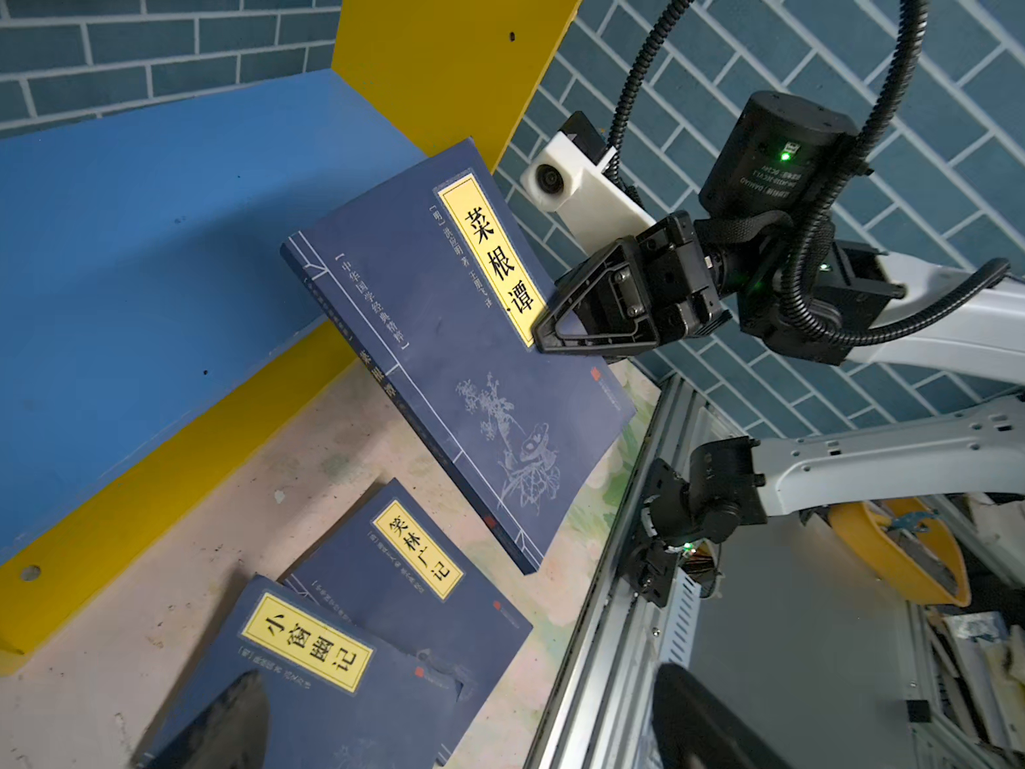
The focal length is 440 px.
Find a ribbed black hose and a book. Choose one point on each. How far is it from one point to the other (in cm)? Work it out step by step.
Ribbed black hose: at (985, 277), depth ~ 26.6 cm
Book: at (420, 269), depth ~ 22.0 cm
Gap across the image ~ 33.5 cm
Depth gap = 26.6 - 22.0 = 4.6 cm
Total distance = sqrt(gap across the image**2 + depth gap**2) = sqrt(33.5**2 + 4.6**2) = 33.8 cm
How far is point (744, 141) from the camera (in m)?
0.255
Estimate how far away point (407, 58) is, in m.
0.425
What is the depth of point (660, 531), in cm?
53.8
